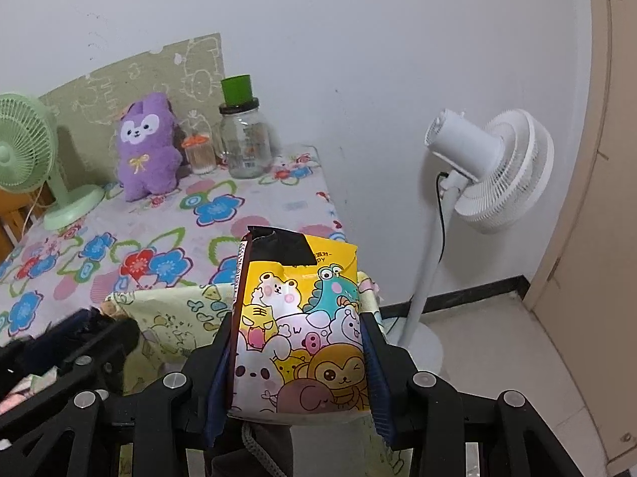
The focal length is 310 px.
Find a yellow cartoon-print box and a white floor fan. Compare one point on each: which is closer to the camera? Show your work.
Yellow cartoon-print box: at (296, 339), depth ~ 9.7 cm
White floor fan: at (500, 162), depth ~ 49.9 cm
Compare the depths: 9.7 < 49.9
Closer to the camera: yellow cartoon-print box
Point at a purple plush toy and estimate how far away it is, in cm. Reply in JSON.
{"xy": [148, 156], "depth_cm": 52.4}
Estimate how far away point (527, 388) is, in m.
0.779
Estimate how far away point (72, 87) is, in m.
0.509
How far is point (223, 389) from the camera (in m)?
0.083
